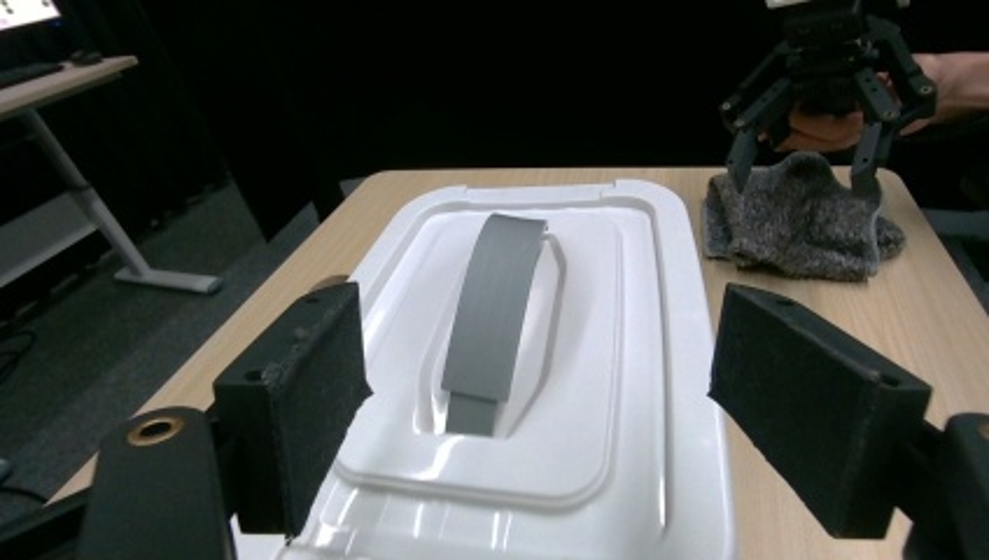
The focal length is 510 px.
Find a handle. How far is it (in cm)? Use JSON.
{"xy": [495, 290], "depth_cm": 18.4}
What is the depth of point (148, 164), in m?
2.163
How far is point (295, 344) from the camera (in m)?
0.075
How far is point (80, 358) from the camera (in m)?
1.583
